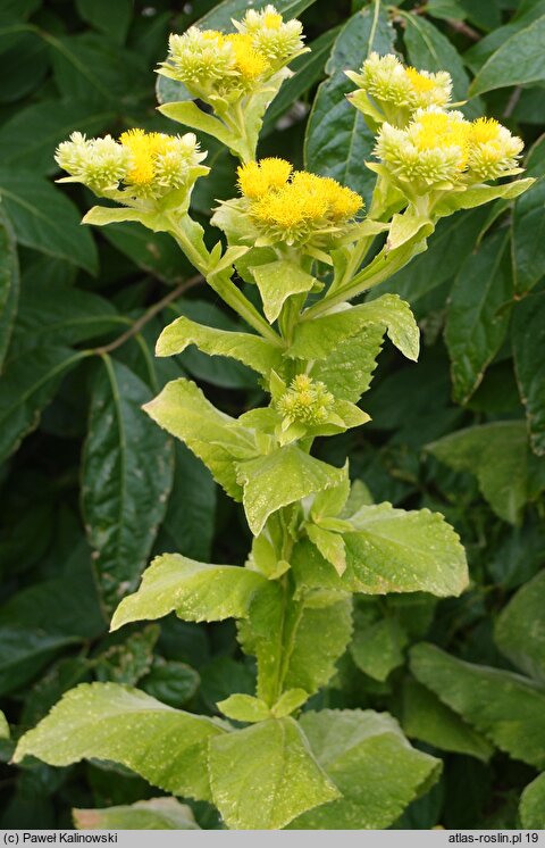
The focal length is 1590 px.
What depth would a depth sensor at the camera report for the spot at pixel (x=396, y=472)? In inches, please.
approx. 28.1 in
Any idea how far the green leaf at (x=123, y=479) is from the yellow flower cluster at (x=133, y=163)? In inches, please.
approx. 9.9 in
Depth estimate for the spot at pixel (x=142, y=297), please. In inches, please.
approx. 30.1 in
